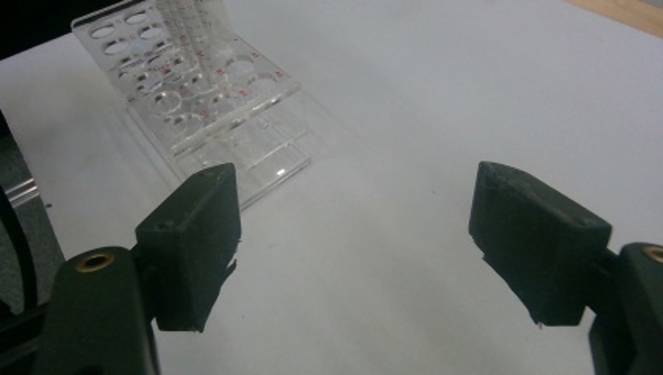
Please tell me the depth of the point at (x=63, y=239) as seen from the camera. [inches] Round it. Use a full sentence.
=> Measured from the camera, the point at (x=63, y=239) is 9 inches away.
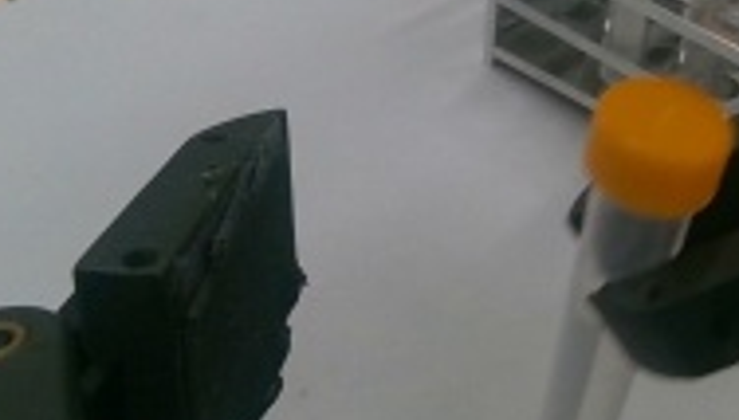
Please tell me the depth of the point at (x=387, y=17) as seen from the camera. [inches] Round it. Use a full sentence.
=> Measured from the camera, the point at (x=387, y=17) is 17 inches away.
